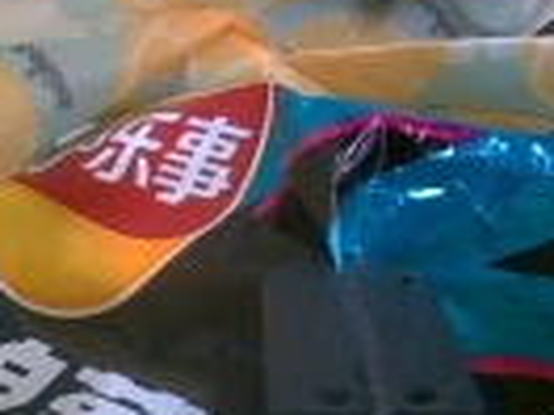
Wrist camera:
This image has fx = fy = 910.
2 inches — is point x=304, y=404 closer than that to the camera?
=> no
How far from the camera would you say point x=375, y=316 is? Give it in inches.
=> 4.0 inches
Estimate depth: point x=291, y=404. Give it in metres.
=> 0.084 metres
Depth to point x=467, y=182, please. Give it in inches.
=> 5.3 inches
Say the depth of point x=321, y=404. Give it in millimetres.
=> 84 millimetres
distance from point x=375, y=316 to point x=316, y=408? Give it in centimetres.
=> 2.0 centimetres
